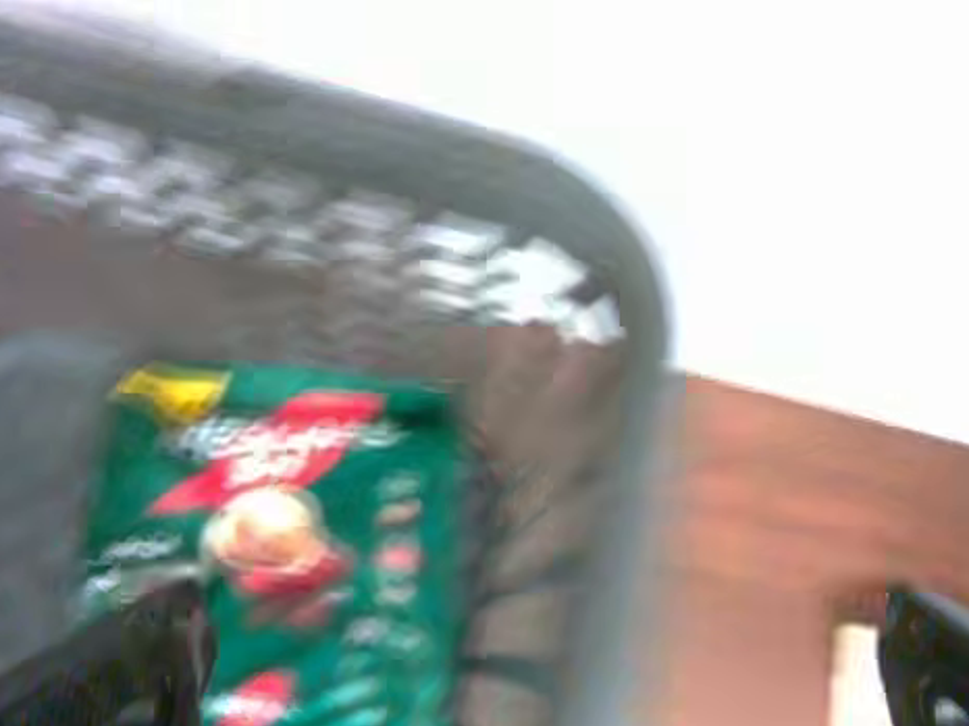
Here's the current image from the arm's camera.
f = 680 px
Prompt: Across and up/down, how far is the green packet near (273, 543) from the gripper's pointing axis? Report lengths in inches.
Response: left: 6.2 / down: 7.1

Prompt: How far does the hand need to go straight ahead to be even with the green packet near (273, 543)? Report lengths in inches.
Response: 9.2

